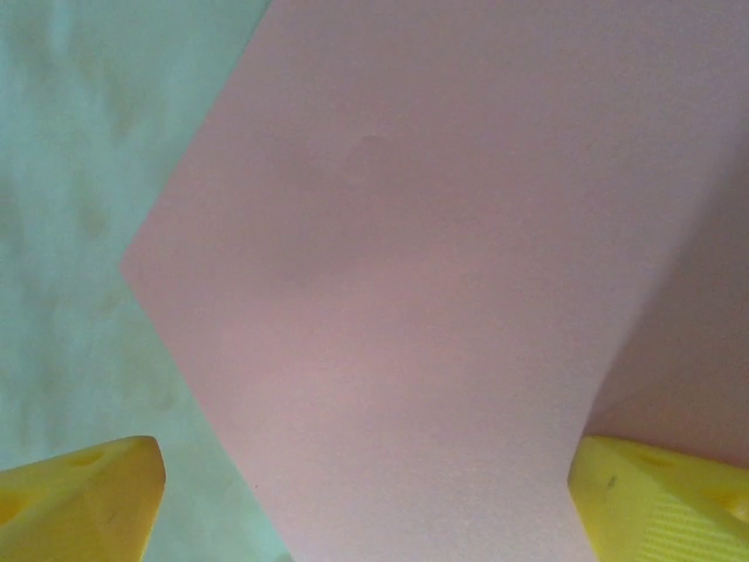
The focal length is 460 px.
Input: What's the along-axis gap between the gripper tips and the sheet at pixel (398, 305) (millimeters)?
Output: 24 millimeters.
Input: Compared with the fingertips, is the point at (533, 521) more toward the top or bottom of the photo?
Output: Bottom.
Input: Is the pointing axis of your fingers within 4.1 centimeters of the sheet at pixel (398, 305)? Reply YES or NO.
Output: YES.
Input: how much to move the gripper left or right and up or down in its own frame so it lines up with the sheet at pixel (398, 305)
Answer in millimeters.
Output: 5 millimeters to the right, then 23 millimeters up.
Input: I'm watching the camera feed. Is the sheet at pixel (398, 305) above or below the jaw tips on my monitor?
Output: Above.
